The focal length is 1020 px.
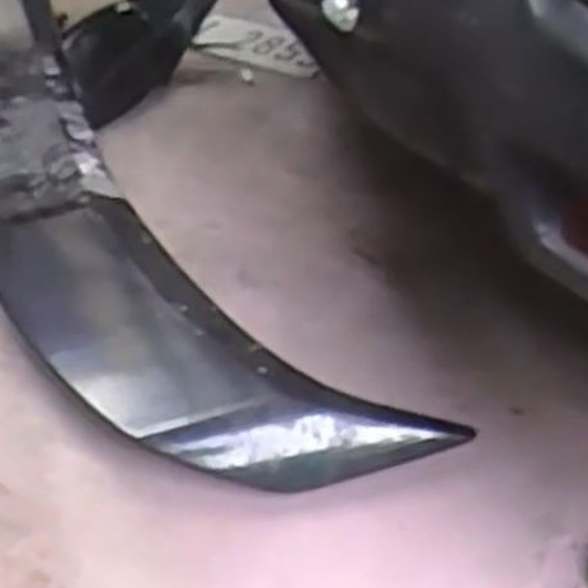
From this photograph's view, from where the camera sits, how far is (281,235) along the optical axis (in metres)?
1.31

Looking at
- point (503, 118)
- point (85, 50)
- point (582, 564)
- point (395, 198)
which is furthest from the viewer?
point (85, 50)

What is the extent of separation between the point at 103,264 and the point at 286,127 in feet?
1.93

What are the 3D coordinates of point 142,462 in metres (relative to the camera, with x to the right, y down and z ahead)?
(-0.142, 0.159, 0.965)

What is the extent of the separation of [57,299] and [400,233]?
47.8 centimetres

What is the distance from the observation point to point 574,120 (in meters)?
0.53

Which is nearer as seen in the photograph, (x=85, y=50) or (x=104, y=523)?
(x=104, y=523)

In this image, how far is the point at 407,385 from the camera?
107.8 centimetres

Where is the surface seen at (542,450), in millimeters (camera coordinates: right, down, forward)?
(235, 147, 943)

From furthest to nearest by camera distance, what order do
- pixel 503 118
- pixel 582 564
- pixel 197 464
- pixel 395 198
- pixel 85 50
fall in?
pixel 85 50 → pixel 395 198 → pixel 197 464 → pixel 582 564 → pixel 503 118

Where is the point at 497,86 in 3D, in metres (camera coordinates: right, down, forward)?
(0.115, -0.116, 0.581)

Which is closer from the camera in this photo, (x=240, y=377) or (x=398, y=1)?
(x=398, y=1)

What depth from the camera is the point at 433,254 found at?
49.77 inches

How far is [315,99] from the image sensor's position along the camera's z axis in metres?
1.57

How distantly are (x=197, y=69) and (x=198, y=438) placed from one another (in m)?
0.82

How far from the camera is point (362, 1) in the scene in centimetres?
66.2

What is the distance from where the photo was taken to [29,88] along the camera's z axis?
1349 millimetres

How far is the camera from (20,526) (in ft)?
2.98

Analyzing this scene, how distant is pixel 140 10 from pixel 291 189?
36.9 cm

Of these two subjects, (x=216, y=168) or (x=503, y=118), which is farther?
(x=216, y=168)

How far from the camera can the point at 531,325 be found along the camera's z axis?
111.1cm

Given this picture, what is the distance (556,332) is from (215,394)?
39.0 cm

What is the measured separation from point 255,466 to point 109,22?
32.57 inches
